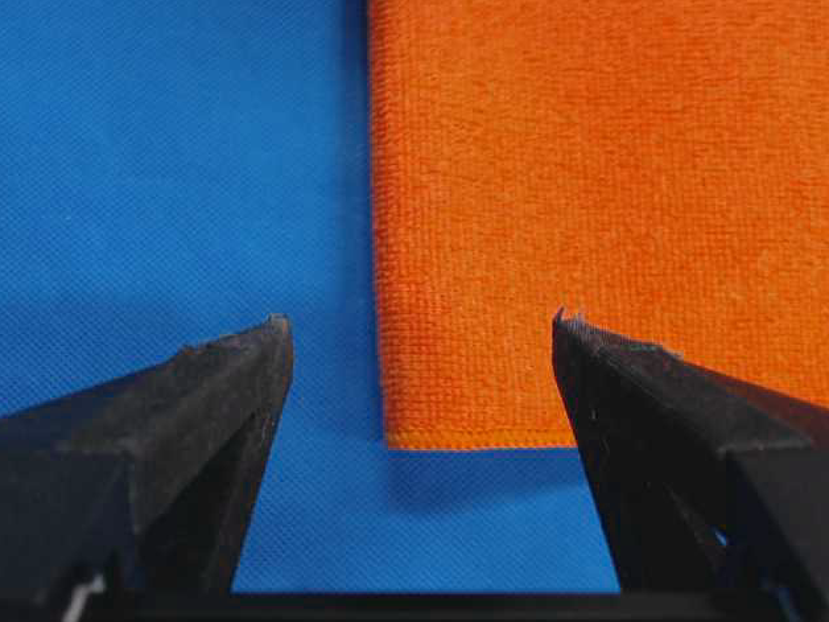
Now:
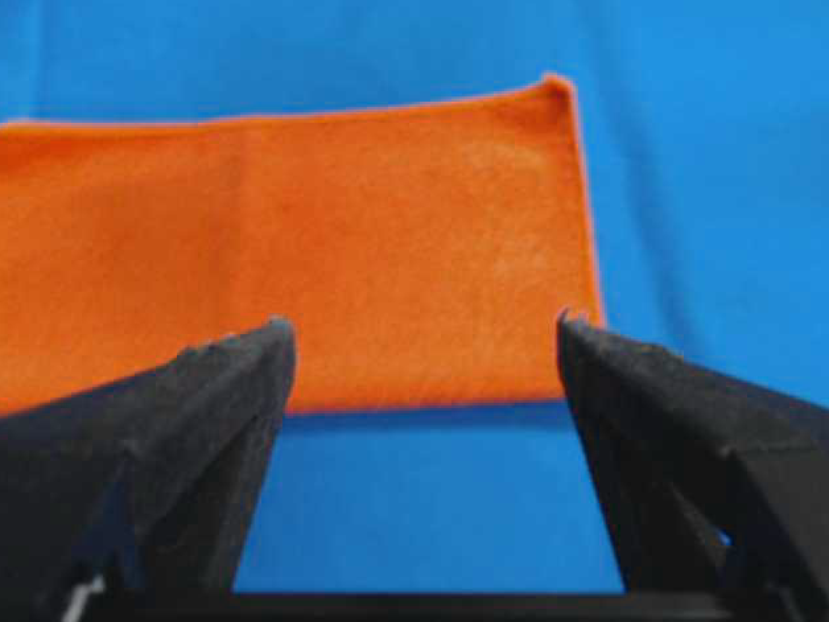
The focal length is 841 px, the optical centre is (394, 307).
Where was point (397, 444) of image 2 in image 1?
[290, 160]
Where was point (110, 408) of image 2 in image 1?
on the gripper
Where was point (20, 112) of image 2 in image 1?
out of view
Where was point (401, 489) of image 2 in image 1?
[288, 224]
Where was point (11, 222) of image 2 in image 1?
out of view
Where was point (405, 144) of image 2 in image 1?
out of view
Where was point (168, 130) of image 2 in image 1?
out of view
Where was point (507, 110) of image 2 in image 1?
out of view
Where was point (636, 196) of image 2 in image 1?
out of view
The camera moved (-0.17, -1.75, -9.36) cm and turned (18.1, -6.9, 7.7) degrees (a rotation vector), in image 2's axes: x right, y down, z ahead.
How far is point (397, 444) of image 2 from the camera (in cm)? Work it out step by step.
Same point in image 1: (290, 160)
Lens distortion: small
Without the rotation = (290, 160) rotated by (-18.1, 6.9, -7.7) degrees = (392, 436)
Disparity in y = 436 − 444 = -8 px, too small to triangulate
Estimated depth ≈ 31.8 cm
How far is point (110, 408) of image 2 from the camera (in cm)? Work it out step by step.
Same point in image 1: it moves with the camera, so can't triangulate
Estimated depth ≈ 9.3 cm
